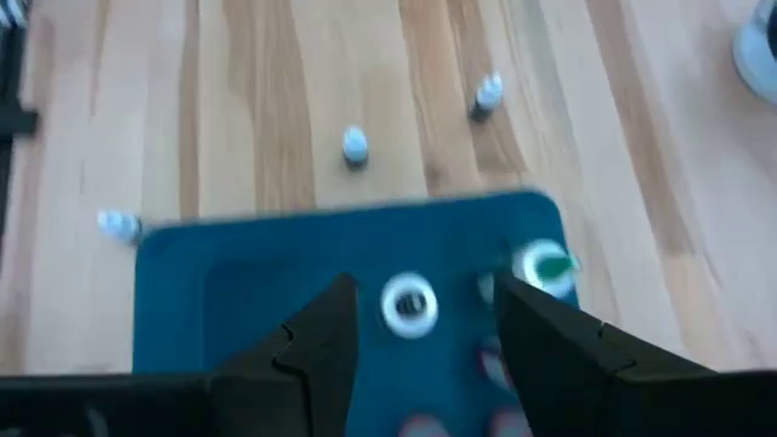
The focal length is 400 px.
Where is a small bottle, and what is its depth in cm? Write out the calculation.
Position in the image: (489, 91)
Opposite edges: (476, 121), (499, 76)
Size in the image = √((499 − 476)² + (121 − 76)²) = 51 px
True size ≈ 4.0 cm
Distance = focal length × true size / size in the image = 400 × 4.0 / 51 = 31.4 cm
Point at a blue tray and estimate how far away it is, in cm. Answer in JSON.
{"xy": [231, 274], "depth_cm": 28.6}
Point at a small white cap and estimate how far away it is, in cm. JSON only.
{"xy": [119, 225], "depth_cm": 25.6}
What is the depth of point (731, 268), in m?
0.308
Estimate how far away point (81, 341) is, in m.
0.273
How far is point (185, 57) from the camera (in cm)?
33.2
